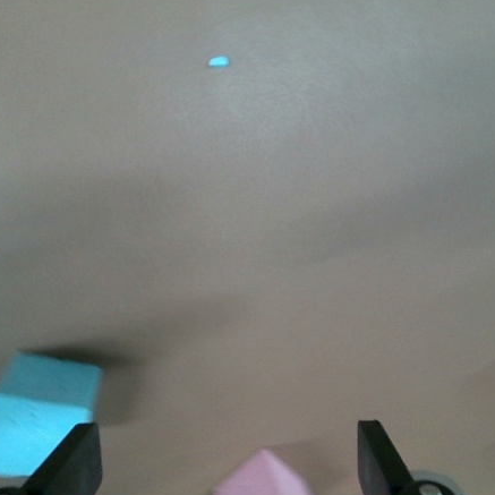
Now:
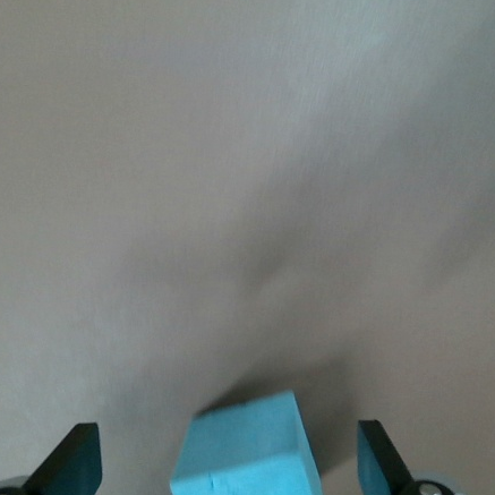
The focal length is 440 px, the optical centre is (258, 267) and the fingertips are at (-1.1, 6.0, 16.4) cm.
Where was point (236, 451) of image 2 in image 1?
[49, 391]
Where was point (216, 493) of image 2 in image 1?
[21, 411]
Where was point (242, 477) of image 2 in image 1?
[46, 410]
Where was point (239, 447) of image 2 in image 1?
[52, 390]
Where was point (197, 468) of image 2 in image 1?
[15, 391]
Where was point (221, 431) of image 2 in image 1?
[40, 372]
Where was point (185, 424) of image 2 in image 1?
[9, 353]
